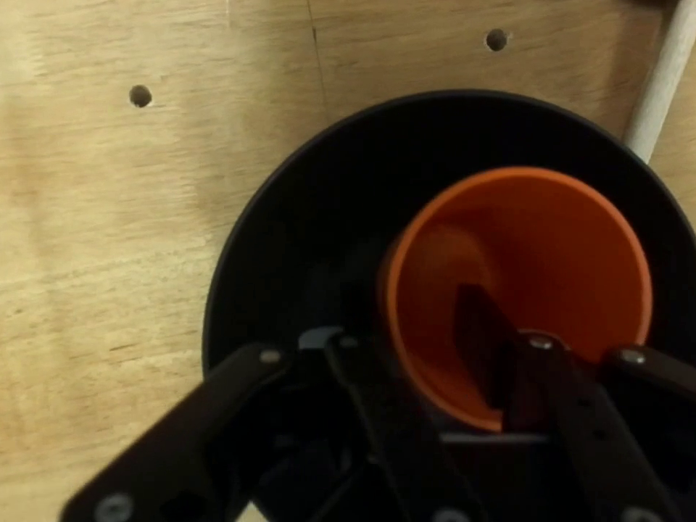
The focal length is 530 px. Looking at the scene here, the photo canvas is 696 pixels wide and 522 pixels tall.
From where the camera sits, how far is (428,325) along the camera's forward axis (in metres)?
0.222

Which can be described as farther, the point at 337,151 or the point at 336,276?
the point at 336,276

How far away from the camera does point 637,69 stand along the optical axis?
25.4 cm

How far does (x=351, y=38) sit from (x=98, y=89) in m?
0.118

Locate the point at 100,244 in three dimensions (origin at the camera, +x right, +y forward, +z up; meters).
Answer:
(-0.114, 0.239, 0.008)

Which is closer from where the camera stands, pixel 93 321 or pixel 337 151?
pixel 337 151

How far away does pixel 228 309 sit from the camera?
190mm

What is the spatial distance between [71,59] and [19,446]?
18.0cm

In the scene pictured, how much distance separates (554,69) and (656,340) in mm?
131

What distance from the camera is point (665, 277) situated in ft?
0.615

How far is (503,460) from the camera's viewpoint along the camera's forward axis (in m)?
0.092

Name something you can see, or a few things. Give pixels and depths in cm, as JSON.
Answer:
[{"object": "bowl", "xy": [317, 217], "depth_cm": 20.8}, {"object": "cup", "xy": [549, 238], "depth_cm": 18.6}]

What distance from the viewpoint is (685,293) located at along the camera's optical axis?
18.5 cm

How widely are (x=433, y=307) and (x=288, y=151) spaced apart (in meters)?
0.096

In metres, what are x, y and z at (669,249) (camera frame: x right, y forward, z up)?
(0.108, 0.186, 0.004)

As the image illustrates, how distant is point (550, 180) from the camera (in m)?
0.154

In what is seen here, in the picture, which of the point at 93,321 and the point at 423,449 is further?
the point at 93,321

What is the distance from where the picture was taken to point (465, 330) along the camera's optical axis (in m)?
0.164
